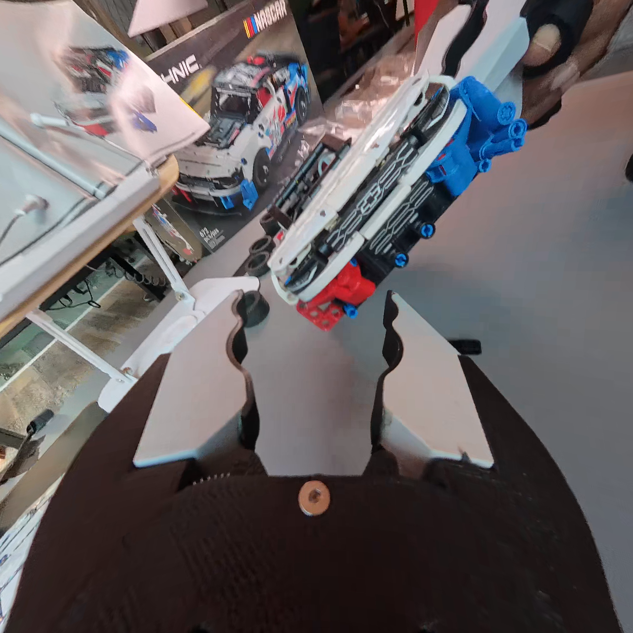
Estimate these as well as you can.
**Find the distance between point (193,50) and the camera. Tell me briefly.**
15.7 inches from the camera.

**Please compare point (579,73) and point (569,524) and say which is nearer to the camera. Tell me briefly.**
point (569,524)

**Quick check: how far is point (579,73) from point (158,447)? Tell me briefly.**
Approximately 13.0 inches.

**whats closer to the camera point (9,552) or point (158,447)
Tell me briefly.**
Point (158,447) sits closer.

**What is the distance between point (569,524) and point (193,50), measured point to point? Tell me briefly.**
About 23.9 inches.

**For this image, determine the depth of point (316,425). Tell me briefly.**
Its depth is about 7.9 inches.

